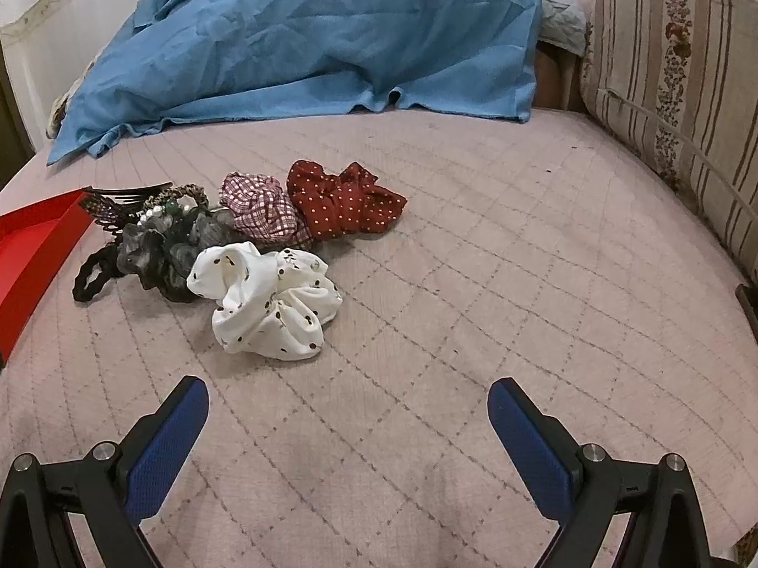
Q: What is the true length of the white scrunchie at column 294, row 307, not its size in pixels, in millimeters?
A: ~81 millimeters
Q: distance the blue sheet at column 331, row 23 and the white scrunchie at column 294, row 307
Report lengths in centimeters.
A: ~48.1 centimeters
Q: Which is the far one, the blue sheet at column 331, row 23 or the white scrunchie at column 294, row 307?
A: The blue sheet
